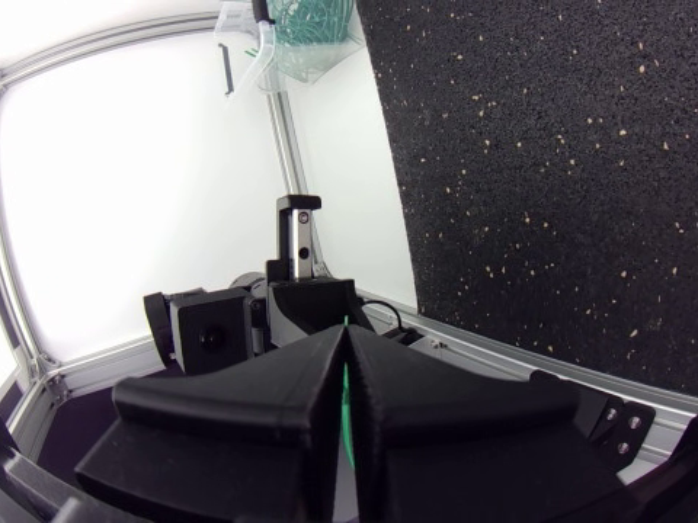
**Could you check which is nearer to the camera, point (x=223, y=125) or point (x=151, y=455)?**
Point (x=151, y=455).

**Identify whichever of point (x=246, y=294) and point (x=165, y=195) lies farther from the camera.**
Point (x=165, y=195).

**Estimate the camera's range to point (x=295, y=298).**
16.7cm.

**how far is it point (x=246, y=294) to point (x=223, y=302)**
1.7cm.

